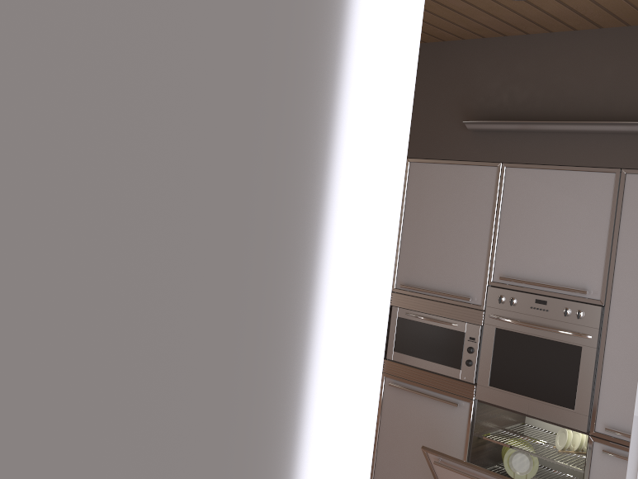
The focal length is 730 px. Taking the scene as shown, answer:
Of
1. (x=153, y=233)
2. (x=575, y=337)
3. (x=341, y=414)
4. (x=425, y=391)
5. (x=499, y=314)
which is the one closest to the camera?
(x=153, y=233)

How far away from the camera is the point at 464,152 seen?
3905mm

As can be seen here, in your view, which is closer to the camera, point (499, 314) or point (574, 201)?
point (574, 201)

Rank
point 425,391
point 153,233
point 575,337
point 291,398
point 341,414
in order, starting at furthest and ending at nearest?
point 425,391
point 575,337
point 341,414
point 291,398
point 153,233

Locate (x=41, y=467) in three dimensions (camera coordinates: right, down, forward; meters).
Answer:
(-0.20, 0.16, 0.53)

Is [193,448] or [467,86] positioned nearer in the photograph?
[193,448]

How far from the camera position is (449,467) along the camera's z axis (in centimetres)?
340

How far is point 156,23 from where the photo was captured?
55 cm

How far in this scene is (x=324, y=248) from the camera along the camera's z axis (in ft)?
2.38

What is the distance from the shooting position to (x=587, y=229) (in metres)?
3.46

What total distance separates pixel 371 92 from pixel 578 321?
2.99m

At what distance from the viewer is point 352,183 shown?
2.44 feet

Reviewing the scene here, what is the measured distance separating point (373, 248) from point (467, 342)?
10.3ft

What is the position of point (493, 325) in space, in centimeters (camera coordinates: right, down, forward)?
(89, 44, 375)

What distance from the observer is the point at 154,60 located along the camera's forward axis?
56cm

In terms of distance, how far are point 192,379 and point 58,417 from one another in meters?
0.12

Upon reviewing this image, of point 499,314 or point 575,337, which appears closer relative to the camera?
point 575,337

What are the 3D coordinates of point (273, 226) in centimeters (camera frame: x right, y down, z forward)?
(-4, -1, 67)

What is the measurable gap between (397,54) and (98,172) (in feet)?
1.36

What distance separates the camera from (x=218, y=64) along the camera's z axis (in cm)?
60

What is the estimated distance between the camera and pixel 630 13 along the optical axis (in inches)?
124

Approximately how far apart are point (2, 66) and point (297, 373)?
0.39 meters

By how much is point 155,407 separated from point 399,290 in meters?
3.62
